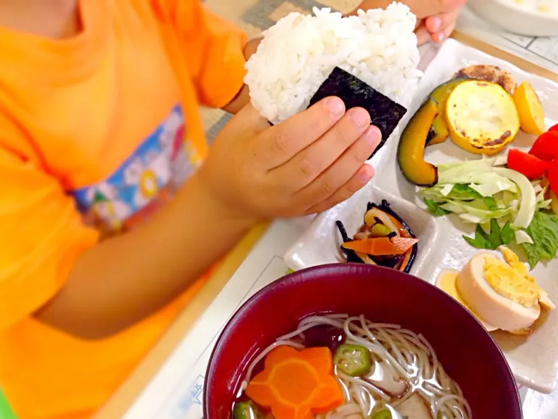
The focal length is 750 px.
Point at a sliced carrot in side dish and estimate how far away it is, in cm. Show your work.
Position in the image: (296, 385)
Opposite edges: (247, 395), (335, 377)
Apparent size = √((335 − 247)² + (395 − 377)²) = 90 px
True size ≈ 3.6 cm
Distance = focal length × true size ÷ apparent size = 750 × 3.6 ÷ 90 = 30.0 cm
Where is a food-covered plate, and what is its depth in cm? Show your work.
Position in the image: (497, 195)
Opposite edges: (443, 329), (546, 80)
Apparent size = √((546 − 443)² + (329 − 80)²) = 269 px
True size ≈ 14.8 cm
Distance = focal length × true size ÷ apparent size = 750 × 14.8 ÷ 269 = 41.3 cm
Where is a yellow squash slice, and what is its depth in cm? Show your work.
Position in the image: (481, 117)
Opposite edges: (456, 87), (506, 146)
Apparent size = √((506 − 456)² + (146 − 87)²) = 77 px
True size ≈ 4.5 cm
Distance = focal length × true size ÷ apparent size = 750 × 4.5 ÷ 77 = 43.8 cm
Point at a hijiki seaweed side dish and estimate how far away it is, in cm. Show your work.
Position in the image: (380, 239)
Opposite edges: (338, 228), (416, 248)
Apparent size = √((416 − 338)² + (248 − 228)²) = 81 px
True size ≈ 4.1 cm
Distance = focal length × true size ÷ apparent size = 750 × 4.1 ÷ 81 = 38.0 cm
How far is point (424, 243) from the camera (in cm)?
38.7
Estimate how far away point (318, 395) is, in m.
0.305
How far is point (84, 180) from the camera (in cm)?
39.0
